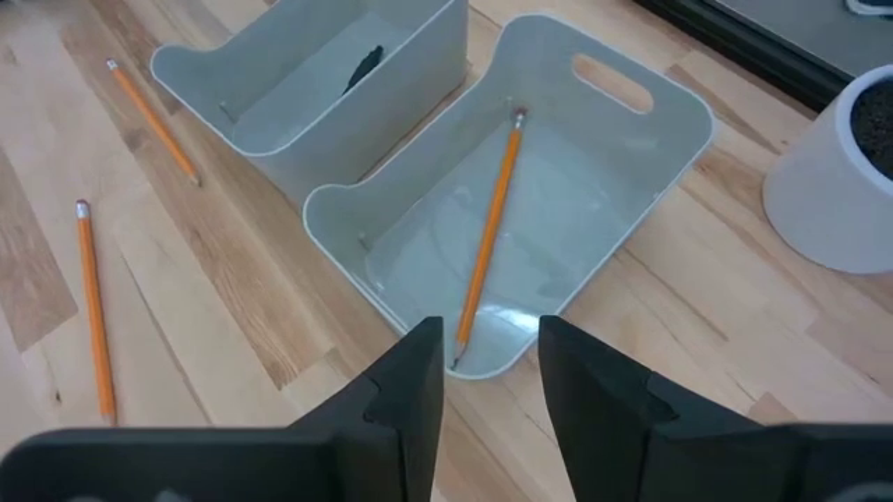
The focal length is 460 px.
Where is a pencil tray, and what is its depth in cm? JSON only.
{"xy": [261, 85], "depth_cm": 37.0}
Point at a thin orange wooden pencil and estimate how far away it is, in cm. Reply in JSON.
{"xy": [81, 208], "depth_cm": 35.2}
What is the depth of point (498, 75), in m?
0.297
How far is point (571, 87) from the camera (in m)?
0.298
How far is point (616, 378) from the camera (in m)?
0.072
